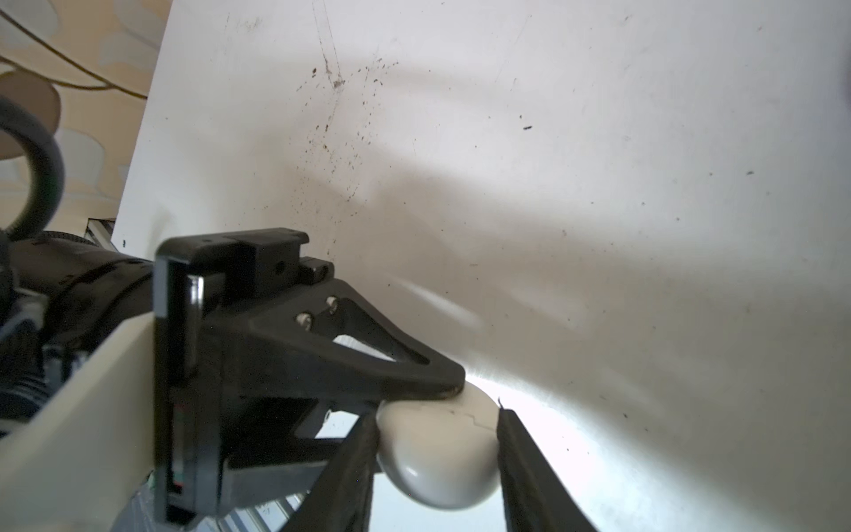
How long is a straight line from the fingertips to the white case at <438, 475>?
0.5 inches
